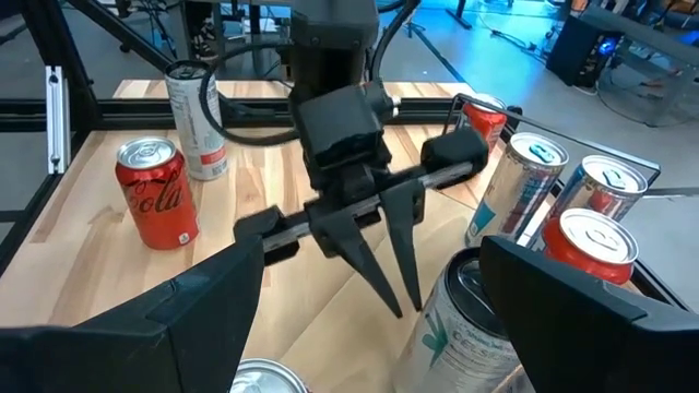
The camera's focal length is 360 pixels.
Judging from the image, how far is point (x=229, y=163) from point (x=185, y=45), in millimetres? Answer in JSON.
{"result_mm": 1221}
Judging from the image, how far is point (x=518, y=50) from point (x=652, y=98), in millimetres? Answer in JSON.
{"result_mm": 1276}
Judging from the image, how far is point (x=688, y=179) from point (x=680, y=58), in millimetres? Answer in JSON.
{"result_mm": 990}
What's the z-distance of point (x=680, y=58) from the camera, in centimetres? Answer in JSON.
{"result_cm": 248.2}
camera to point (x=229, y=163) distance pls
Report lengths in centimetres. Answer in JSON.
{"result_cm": 54.8}
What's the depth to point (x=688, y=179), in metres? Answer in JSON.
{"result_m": 2.115}
